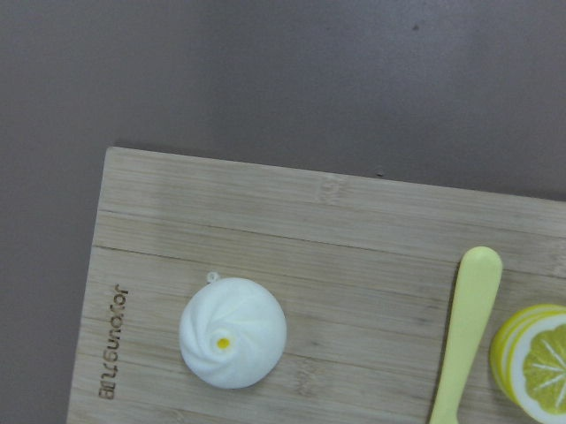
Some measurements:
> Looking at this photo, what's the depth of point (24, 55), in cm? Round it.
29 cm
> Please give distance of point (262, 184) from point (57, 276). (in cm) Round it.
16 cm
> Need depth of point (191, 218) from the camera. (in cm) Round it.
25 cm
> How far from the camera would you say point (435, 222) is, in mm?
236 mm
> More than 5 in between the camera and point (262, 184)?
yes
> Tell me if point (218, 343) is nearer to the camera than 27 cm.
yes
